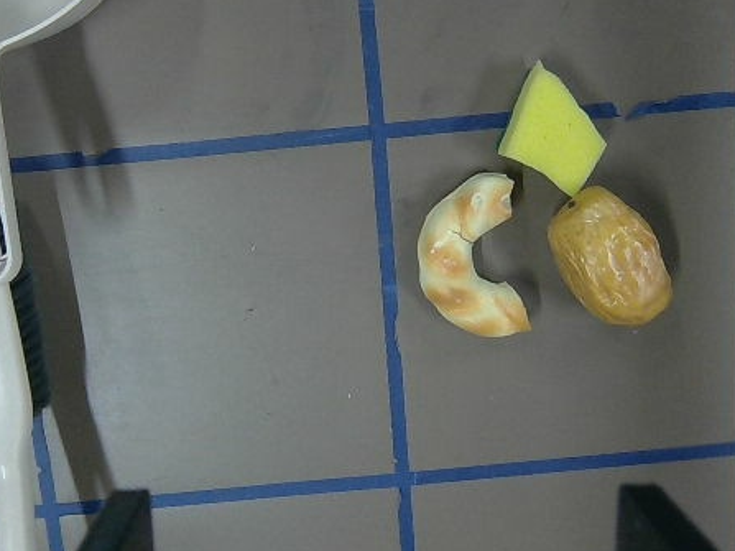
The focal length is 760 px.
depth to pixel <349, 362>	0.517 m
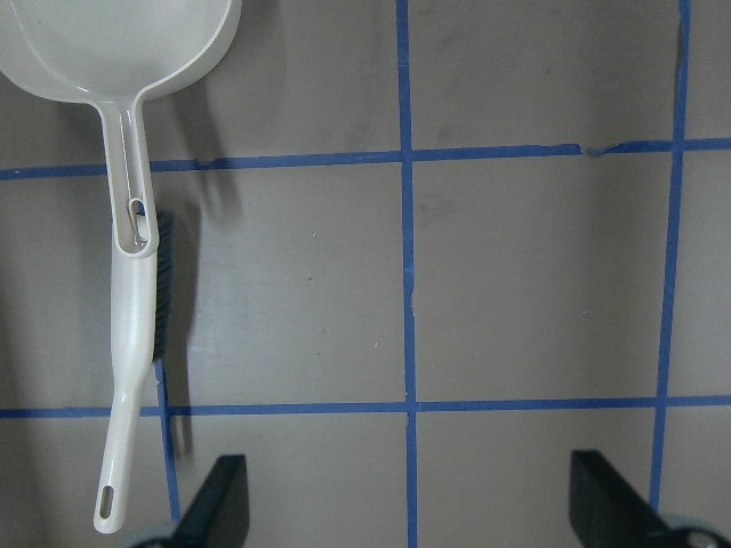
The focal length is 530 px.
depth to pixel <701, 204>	0.469 m
